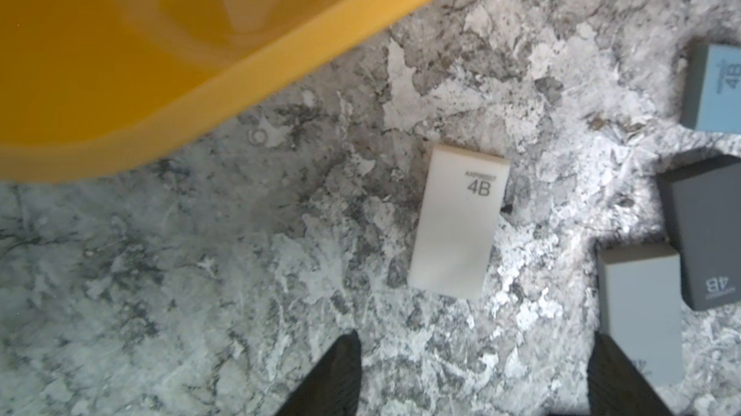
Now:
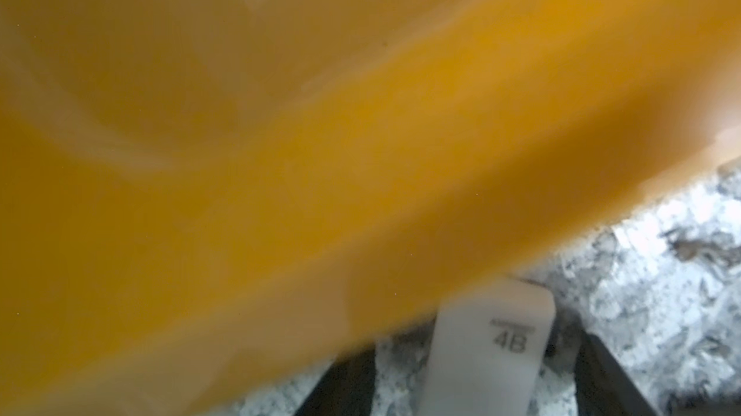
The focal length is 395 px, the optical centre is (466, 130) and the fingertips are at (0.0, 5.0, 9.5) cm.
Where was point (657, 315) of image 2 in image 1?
[583, 178]
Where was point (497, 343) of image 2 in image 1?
[470, 189]
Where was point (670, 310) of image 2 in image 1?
[591, 174]
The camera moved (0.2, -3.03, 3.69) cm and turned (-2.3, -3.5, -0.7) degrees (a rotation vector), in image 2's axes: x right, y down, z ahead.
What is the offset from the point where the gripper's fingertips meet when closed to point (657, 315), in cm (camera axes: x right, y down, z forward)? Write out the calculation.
In image 1: (583, 178)
Lens distortion: small
Without the rotation = (583, 178) rotated by (2.3, 3.5, 0.7) degrees = (609, 164)
Disparity in y = 164 - 315 = -151 px
Pixels from centre = 164 - 130 = 34 px
Depth = (focal length × move down - pixels from centre × move ahead) / disparity = (395 × (-3.03) - 34 × 3.69) / (-151) = (-1196.85 - 125.46) / (-151) = -1322.31 / (-151) = 8.8 cm
Right of the camera ≈ 4.2 cm
Down from the camera ≈ 3.8 cm
Offset = (right, down, depth) - fingertips = (4.2, 3.8, 8.8) - (0.0, 5.0, 9.5) = (4.2, -1.2, -0.7) cm
Between the fingers? maybe
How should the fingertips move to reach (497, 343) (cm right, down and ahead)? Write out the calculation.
In image 1: (470, 189)
Lens distortion: small
Without the rotation = (470, 189) rotated by (2.3, 3.5, 0.7) degrees = (493, 173)
Disparity in y = 173 - 343 = -170 px
Pixels from centre = 173 - 130 = 43 px
Depth = (focal length × move down - pixels from centre × move ahead) / disparity = (395 × (-3.03) - 43 × 3.69) / (-170) = (-1196.85 - 158.67) / (-170) = -1355.52 / (-170) = 8.0 cm
Right of the camera ≈ 0.6 cm
Down from the camera ≈ 4.0 cm
Offset = (right, down, depth) - fingertips = (0.6, 4.0, 8.0) - (0.0, 5.0, 9.5) = (0.6, -1.0, -1.5) cm
Between the fingers? maybe
